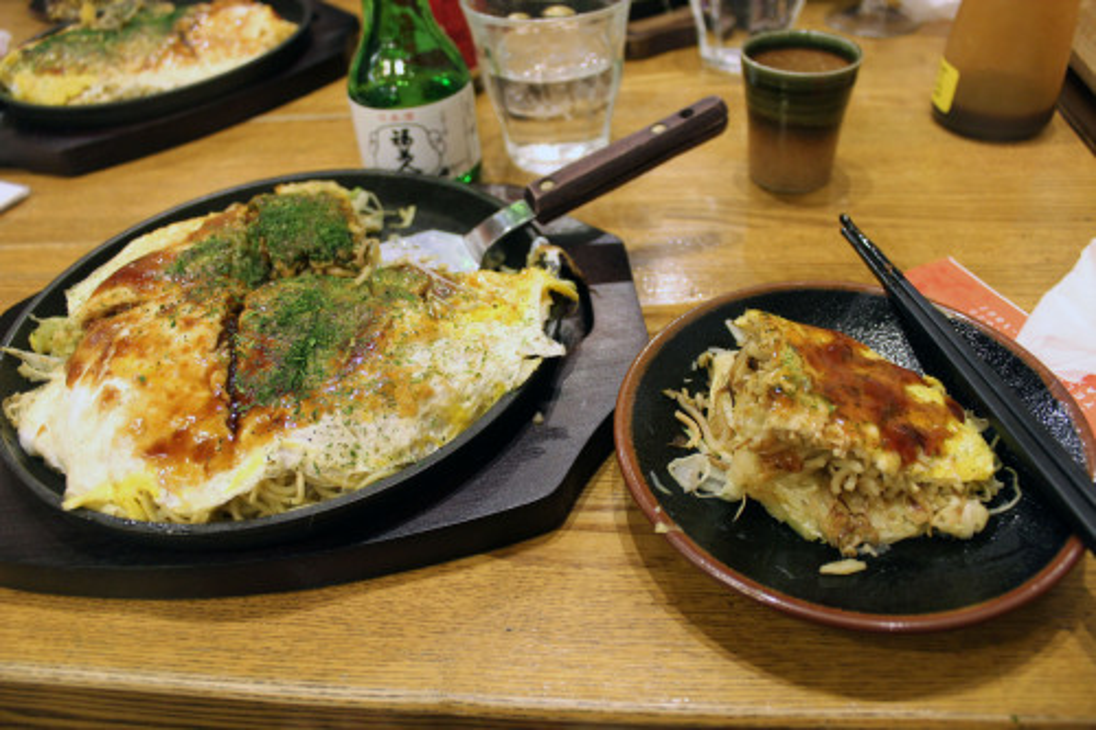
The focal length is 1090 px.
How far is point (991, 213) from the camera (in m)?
0.513
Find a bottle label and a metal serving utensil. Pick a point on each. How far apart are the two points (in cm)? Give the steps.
Bottle label: at (421, 137), depth: about 51.3 cm
Metal serving utensil: at (566, 189), depth: about 45.8 cm
Offset in the image plane: about 7.5 cm
Depth offset = 51.3 - 45.8 = 5.5 cm
Distance = sqrt(offset in the image plane^2 + depth offset^2) = sqrt(7.5^2 + 5.5^2) = 9.3 cm
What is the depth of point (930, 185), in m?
0.536
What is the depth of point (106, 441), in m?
0.382
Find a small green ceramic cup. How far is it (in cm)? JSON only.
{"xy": [796, 106], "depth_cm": 50.0}
